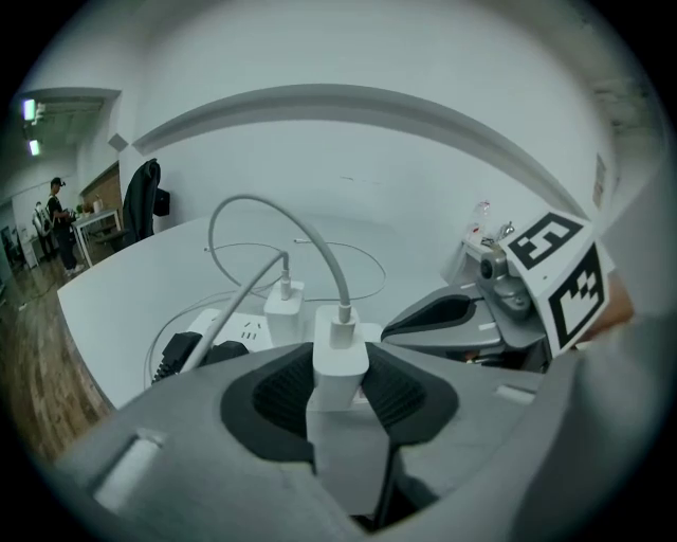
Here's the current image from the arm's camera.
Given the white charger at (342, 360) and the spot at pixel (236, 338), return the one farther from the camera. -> spot at pixel (236, 338)
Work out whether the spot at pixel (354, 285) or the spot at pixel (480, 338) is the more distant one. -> spot at pixel (354, 285)
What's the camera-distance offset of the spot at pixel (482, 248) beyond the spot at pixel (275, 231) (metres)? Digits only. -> 0.284
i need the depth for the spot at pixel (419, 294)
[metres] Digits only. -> 0.316
